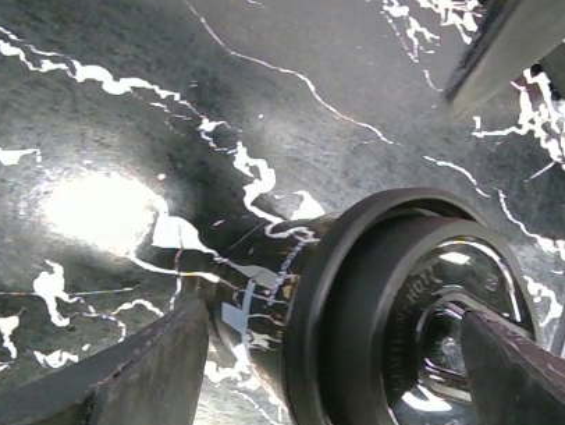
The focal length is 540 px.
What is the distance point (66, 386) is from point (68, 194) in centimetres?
12.9

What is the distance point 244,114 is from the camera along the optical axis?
235mm

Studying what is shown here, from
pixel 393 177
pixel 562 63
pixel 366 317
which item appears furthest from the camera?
pixel 562 63

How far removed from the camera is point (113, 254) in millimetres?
212

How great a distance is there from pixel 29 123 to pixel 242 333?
10.4 centimetres

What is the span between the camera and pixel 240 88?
234mm

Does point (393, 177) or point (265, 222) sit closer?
point (265, 222)

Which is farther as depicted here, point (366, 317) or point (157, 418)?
point (366, 317)

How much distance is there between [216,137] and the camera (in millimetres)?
230

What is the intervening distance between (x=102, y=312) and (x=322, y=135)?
12.1 cm

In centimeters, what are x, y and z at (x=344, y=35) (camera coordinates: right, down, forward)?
(2.9, -8.2, 25.8)

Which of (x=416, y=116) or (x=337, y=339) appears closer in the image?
(x=337, y=339)

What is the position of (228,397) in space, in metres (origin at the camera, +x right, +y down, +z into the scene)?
(-0.023, 0.080, 0.232)

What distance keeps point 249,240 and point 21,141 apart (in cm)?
9.2

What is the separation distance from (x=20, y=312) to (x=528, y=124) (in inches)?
11.14

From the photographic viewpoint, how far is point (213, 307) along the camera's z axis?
0.23 meters

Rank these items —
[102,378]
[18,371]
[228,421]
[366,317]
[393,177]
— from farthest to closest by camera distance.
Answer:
1. [393,177]
2. [228,421]
3. [18,371]
4. [366,317]
5. [102,378]

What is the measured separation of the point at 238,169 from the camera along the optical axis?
0.768 feet

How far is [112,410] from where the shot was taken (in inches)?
3.40

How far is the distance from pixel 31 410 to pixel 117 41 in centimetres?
16.5

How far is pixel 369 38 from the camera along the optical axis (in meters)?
0.26

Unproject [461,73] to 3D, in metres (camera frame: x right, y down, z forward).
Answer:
(0.047, -0.037, 0.141)

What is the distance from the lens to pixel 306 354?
132mm
